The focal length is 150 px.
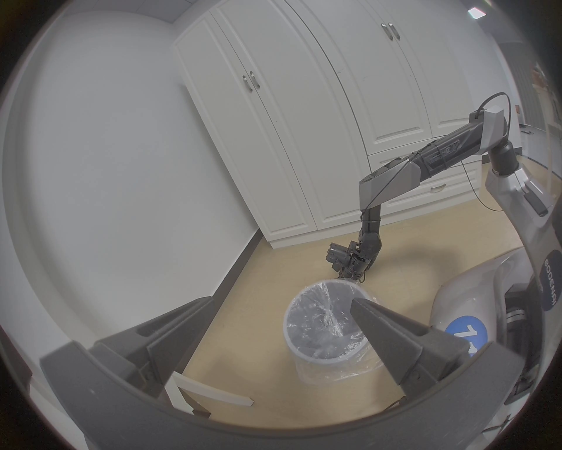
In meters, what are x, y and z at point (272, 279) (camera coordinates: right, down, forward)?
(-0.053, 0.328, 0.895)

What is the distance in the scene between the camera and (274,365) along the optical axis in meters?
0.44

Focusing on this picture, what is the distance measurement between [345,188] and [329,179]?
0.10 meters

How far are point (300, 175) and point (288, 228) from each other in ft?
1.25

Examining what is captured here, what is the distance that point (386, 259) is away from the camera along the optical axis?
645 millimetres

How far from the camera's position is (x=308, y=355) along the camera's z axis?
0.27 metres

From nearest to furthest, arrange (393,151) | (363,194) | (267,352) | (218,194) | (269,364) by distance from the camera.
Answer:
(363,194) < (269,364) < (267,352) < (393,151) < (218,194)

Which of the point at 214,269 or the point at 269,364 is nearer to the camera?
the point at 269,364

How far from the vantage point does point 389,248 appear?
0.69m

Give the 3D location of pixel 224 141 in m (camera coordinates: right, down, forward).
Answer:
(-0.345, -0.520, 0.825)

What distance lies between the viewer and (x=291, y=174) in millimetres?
843

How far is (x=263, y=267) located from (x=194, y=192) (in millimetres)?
684

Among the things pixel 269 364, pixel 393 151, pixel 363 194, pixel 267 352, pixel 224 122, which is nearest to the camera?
pixel 363 194

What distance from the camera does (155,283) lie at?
0.56 meters

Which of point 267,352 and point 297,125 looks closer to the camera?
point 267,352

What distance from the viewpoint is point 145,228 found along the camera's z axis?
573mm

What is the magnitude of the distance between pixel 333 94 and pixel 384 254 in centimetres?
83.3

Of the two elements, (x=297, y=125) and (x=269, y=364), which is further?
(x=297, y=125)

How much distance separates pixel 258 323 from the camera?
2.126 feet

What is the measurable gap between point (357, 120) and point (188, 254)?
113.1 centimetres

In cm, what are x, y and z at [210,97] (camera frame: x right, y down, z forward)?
(-42.6, -77.2, 68.9)

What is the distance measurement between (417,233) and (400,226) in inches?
4.72

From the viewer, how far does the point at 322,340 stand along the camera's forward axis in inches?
13.42
